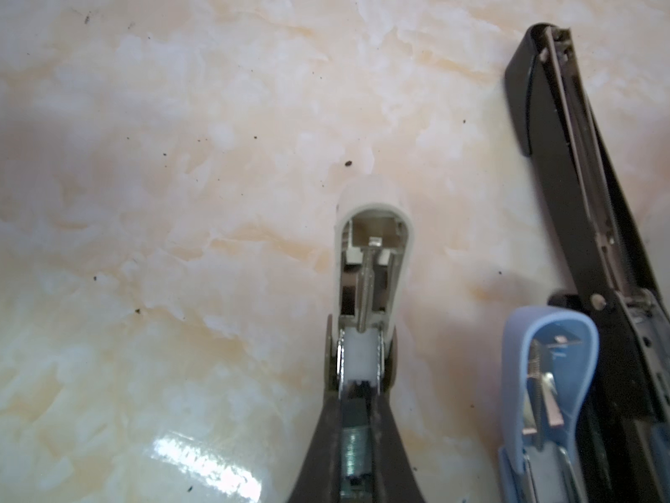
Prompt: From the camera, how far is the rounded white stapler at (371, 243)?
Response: about 7.4 cm

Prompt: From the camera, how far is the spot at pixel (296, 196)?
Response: about 14.8 cm

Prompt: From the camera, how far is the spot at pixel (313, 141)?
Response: about 15.7 cm

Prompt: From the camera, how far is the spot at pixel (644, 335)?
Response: about 10.0 cm

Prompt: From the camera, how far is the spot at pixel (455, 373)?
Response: about 12.3 cm

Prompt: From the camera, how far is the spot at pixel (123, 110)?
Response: about 16.3 cm

